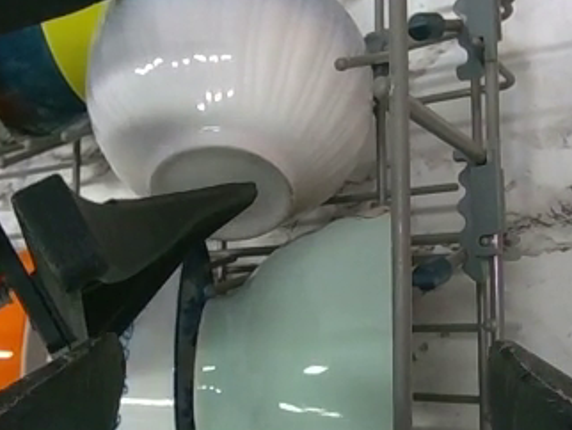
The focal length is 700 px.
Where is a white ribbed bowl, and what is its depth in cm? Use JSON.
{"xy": [224, 68], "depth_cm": 23.7}
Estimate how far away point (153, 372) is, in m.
0.238
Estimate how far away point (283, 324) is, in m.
0.218
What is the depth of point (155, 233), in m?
0.204
